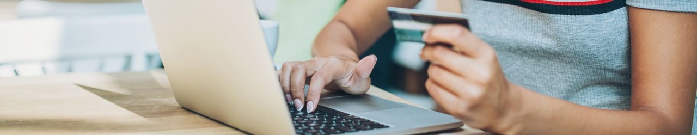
**The length of the credit card near (420, 22) is what? Measure in millimetres. Reply in plain English.**
The longest measurement of the credit card near (420, 22) is around 80 mm.

**What's the depth of the credit card near (420, 22) in this frame? Measure in millimetres. Reply in plain English.**
The distance from the camera to the credit card near (420, 22) is 1102 mm.

